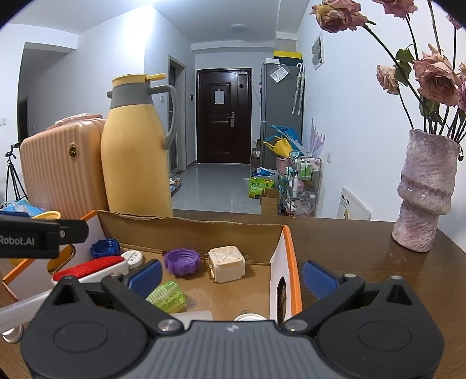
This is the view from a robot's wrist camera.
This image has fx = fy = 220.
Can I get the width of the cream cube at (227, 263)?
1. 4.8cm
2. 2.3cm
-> 1
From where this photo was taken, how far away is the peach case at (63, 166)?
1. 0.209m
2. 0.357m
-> 2
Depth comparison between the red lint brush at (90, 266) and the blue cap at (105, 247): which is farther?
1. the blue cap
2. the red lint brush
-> 1
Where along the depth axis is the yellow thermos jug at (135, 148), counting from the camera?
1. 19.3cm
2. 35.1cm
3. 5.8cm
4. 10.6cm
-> 2
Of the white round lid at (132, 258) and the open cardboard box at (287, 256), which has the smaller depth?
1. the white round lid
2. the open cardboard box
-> 2
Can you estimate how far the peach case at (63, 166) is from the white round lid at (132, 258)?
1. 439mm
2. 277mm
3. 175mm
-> 2
